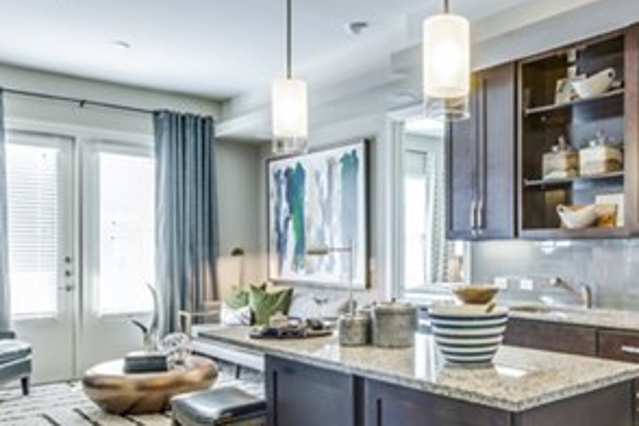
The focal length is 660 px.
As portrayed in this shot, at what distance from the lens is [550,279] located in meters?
4.20

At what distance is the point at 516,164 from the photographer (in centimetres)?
412

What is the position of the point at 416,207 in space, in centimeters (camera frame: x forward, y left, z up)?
(584, -88, 5)

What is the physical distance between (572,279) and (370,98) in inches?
103

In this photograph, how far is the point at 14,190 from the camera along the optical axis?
6728 millimetres

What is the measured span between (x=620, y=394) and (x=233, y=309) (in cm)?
526

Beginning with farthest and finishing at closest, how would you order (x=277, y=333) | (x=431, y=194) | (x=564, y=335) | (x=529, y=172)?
(x=431, y=194) → (x=529, y=172) → (x=564, y=335) → (x=277, y=333)

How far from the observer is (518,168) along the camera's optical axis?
162 inches

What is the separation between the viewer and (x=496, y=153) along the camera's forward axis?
4252mm

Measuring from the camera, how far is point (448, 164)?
464 centimetres

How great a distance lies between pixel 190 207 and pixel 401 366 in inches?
223

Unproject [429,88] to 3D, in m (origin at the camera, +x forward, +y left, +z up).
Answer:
(2.24, -0.38, 0.43)

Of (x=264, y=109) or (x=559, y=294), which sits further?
(x=264, y=109)

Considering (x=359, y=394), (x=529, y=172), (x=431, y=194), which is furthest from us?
(x=431, y=194)

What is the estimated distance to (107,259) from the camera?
23.5 feet

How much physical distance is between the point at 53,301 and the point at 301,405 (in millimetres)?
5077

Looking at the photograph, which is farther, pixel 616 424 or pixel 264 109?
pixel 264 109

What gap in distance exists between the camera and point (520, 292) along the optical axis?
4.41 m

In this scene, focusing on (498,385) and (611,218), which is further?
(611,218)

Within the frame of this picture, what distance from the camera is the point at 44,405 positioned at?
18.4 feet

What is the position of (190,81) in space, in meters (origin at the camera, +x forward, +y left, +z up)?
(7.00, 1.23, 1.29)

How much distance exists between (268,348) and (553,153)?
2.47 meters

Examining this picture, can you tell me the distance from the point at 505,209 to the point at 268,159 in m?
4.20
